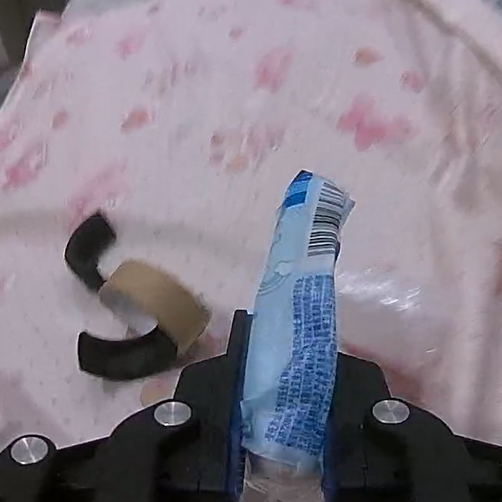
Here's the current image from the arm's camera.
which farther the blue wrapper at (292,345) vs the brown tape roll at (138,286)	brown tape roll
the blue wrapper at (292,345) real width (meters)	0.018
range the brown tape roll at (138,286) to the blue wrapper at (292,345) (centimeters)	11.4
